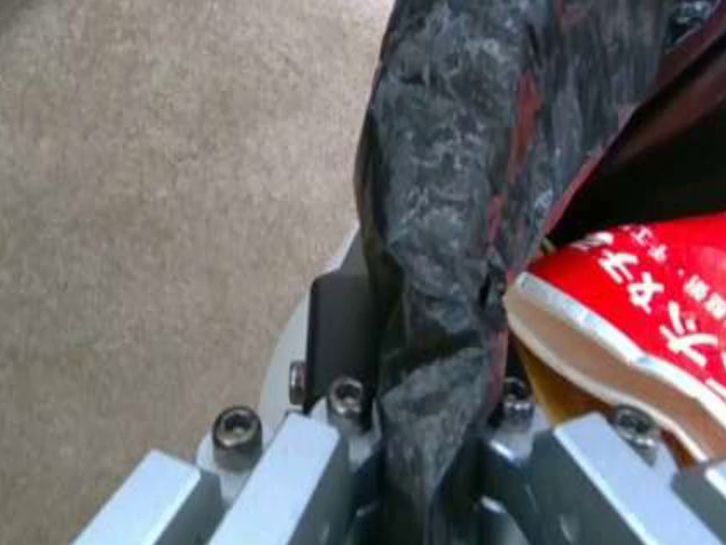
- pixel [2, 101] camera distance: 17.1 in.
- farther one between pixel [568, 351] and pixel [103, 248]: Pixel [103, 248].
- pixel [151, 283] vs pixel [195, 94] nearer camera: Pixel [151, 283].
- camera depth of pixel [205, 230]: 17.8 in.
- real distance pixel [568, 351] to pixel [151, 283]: 13.4 in.
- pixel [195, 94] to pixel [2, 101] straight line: 6.0 in.
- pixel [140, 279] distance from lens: 16.6 in.
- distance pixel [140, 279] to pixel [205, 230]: 2.4 in.
